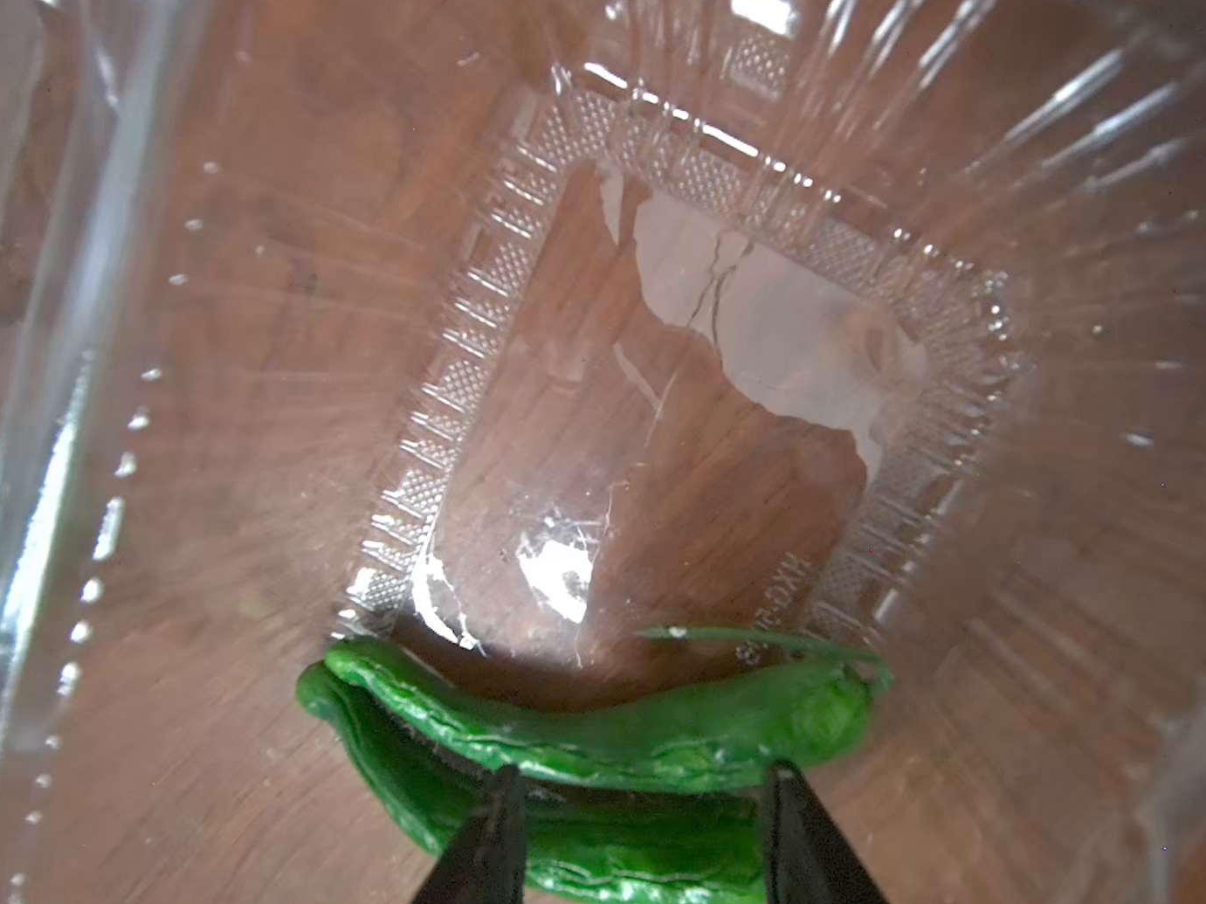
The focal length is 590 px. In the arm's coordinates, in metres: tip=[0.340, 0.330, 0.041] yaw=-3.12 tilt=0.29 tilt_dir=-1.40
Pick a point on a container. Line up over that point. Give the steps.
Container: pixel (937, 308)
Spot straight below the gripper: (666, 763)
Offset right in the image ≈ 0.046 m
Offset up in the image ≈ 0.075 m
Image right, in the arm's axes = (cos(yaw), sin(yaw)) = (cos(-3.12), sin(-3.12)) = (-1.000, -0.022)
Image up, in the arm's axes = (-sin(yaw), cos(yaw)) = (0.022, -1.000)
Move = offset right × image right + offset up × image up = 0.046 × (-1.000, -0.022) + 0.075 × (0.022, -1.000) = (-0.044, -0.076) m
Goal = tip + move = (0.340, 0.330) + (-0.044, -0.076) = (0.296, 0.254) m
Length of the move = √((-0.044)² + (-0.076)²) = 0.088 m
Lined up before moving (within 0.02 m)? 0.088 ≥ 0.02, so no
